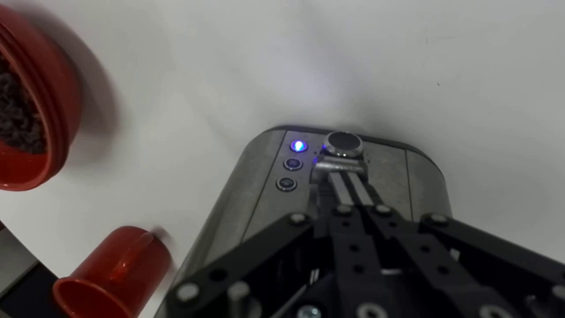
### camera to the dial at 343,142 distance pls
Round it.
0.18 m

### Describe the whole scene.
A robot gripper reaches over a silver-grey appliance with a round knob and a column of small buttons, standing on a white surface. To the left are a red bowl holding dark brown contents and a red cup-like container lying at an angle in view.

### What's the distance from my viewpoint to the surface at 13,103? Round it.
0.27 m

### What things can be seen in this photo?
Silver-grey appliance, red bowl, red cup-like container, black gripper, white surface

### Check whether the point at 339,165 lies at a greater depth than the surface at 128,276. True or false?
False

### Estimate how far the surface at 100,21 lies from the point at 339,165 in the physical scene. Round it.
0.22 m

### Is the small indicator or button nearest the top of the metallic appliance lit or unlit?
It is lit, glowing blue.

